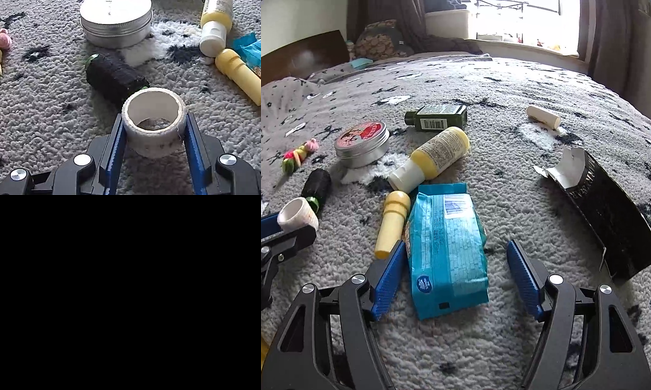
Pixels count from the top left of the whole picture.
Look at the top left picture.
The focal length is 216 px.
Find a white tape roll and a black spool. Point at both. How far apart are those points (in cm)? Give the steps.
White tape roll: at (153, 120), depth ≈ 13.3 cm
Black spool: at (115, 76), depth ≈ 13.7 cm
Difference in the image plane ≈ 3.7 cm
Depth difference = 13.7 - 13.3 = 0.4 cm
Straight-line distance = √(difference in the image plane² + depth difference²) = √(3.7² + 0.4²) = 3.7 cm
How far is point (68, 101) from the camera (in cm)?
14.8
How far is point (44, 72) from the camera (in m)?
0.17
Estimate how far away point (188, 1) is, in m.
0.25
